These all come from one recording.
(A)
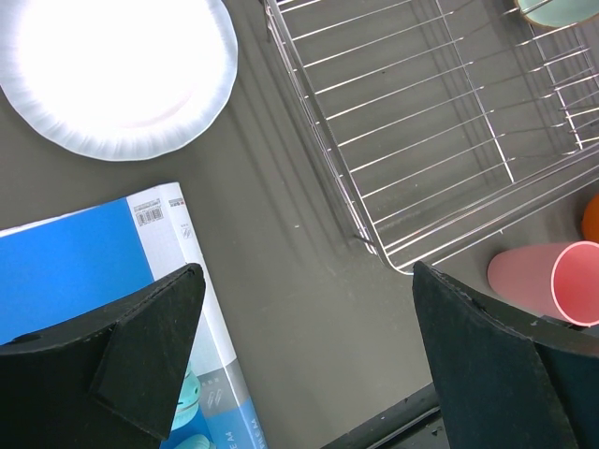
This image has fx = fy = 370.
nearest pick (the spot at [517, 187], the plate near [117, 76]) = the plate near [117, 76]
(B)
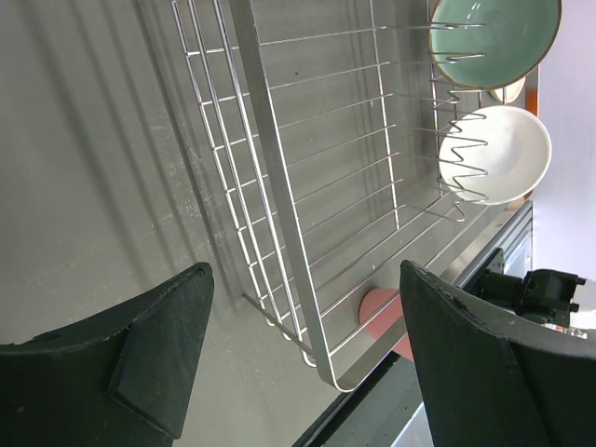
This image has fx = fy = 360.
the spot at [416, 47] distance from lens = 43.0 centimeters
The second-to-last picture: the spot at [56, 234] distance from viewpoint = 34.3 centimeters
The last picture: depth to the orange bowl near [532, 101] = 42.8 centimeters
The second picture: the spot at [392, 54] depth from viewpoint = 39.8 centimeters
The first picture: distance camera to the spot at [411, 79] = 42.5 centimeters
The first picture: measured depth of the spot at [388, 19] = 42.4 centimeters
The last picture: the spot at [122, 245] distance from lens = 23.1 centimeters
